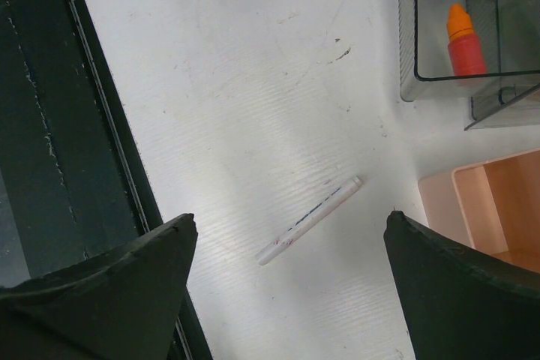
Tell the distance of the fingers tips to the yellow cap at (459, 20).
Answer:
around 8.0 in
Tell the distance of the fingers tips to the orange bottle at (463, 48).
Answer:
around 7.4 in
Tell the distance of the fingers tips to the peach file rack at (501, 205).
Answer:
around 8.9 in
